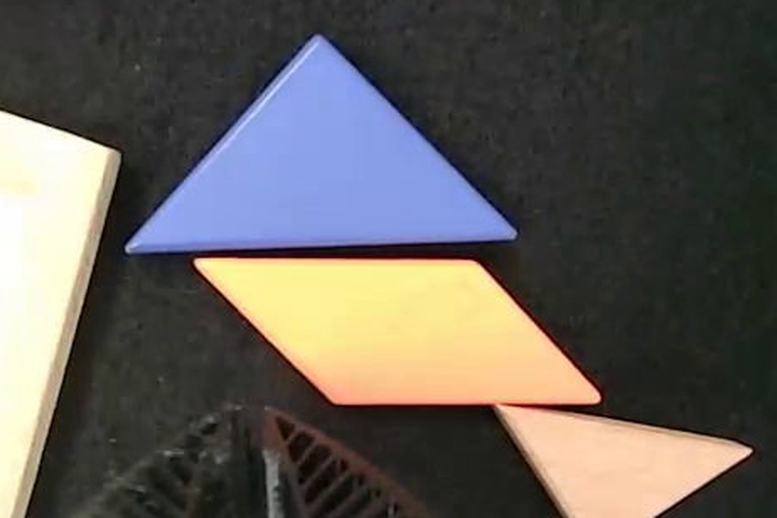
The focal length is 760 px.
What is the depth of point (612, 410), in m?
0.15
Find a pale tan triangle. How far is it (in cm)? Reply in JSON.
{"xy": [617, 466], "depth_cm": 14.1}
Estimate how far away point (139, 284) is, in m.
0.14
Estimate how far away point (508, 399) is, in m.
0.14
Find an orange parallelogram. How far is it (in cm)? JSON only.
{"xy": [398, 331], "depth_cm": 13.4}
